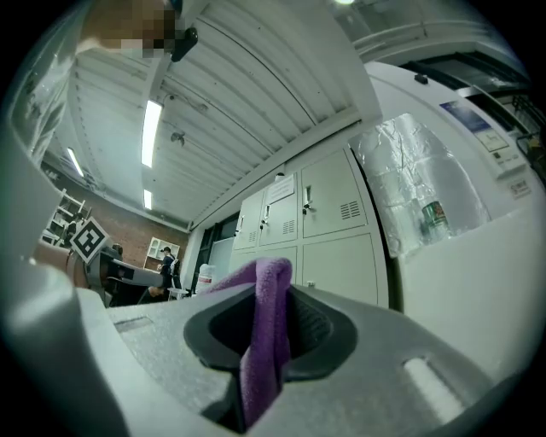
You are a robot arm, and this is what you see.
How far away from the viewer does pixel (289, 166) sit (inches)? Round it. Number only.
68
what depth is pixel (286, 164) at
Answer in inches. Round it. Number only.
71
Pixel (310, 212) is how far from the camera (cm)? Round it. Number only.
58
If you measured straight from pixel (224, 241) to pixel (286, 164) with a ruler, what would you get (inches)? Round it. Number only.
93
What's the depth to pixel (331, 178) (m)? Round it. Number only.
0.57
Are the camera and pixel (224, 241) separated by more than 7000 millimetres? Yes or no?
no
